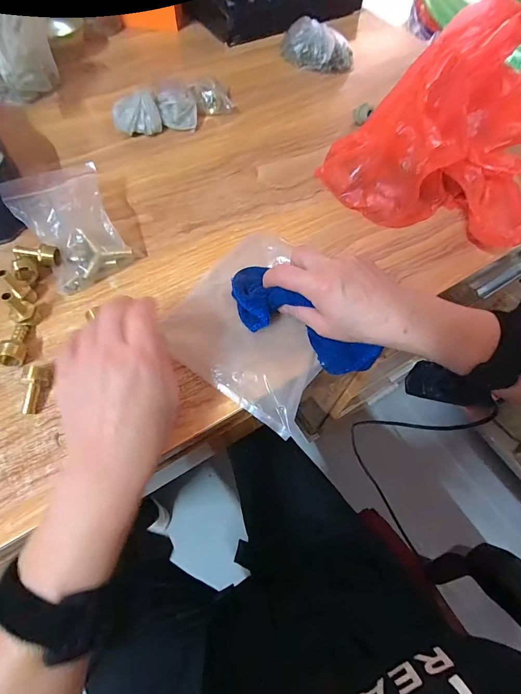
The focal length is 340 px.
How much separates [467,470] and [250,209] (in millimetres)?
1005

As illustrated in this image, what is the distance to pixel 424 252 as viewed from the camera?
38.8 centimetres

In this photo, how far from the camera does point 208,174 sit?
0.433 metres

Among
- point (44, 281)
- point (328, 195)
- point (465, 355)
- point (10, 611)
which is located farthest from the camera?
point (328, 195)

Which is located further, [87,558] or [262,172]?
[262,172]

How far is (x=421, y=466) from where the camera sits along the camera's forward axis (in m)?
0.995

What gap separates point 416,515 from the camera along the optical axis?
94.1 cm

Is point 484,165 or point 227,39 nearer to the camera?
point 484,165

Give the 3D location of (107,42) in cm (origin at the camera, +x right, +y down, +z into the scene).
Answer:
(-26.1, -52.2, 59.0)

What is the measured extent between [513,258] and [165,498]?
0.926 metres

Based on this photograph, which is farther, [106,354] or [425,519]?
[425,519]

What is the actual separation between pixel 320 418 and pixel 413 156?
2.135 ft

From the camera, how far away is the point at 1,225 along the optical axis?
14.09 inches

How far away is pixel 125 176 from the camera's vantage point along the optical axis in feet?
1.406

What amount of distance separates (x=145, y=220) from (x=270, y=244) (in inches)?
5.95

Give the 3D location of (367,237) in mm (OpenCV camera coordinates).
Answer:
(121, -123, 388)

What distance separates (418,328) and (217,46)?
65.2 centimetres

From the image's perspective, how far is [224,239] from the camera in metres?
0.388

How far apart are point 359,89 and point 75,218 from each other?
0.476 m

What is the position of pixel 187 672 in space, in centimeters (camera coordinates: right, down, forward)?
(-7.9, 35.4, 37.4)

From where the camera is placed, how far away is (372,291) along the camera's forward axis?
0.275 meters

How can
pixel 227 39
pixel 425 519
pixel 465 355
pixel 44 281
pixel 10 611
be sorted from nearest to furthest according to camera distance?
1. pixel 10 611
2. pixel 465 355
3. pixel 44 281
4. pixel 227 39
5. pixel 425 519

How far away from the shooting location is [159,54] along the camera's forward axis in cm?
59.5
